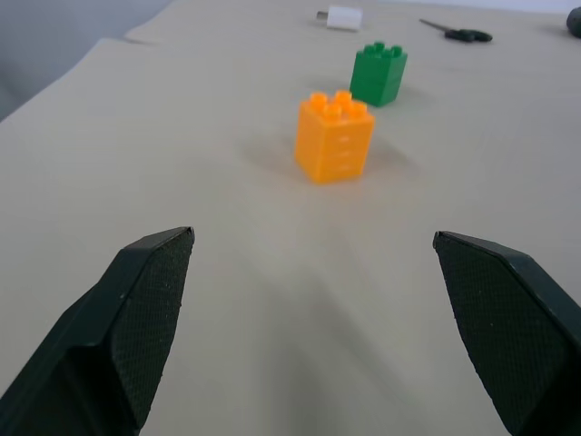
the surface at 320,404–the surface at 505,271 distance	0.070 metres
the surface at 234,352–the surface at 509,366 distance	0.081 metres
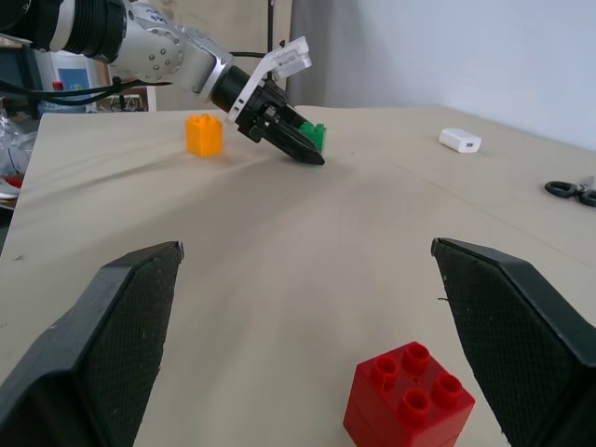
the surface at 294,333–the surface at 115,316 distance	0.148 metres
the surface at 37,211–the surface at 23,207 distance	0.015 metres
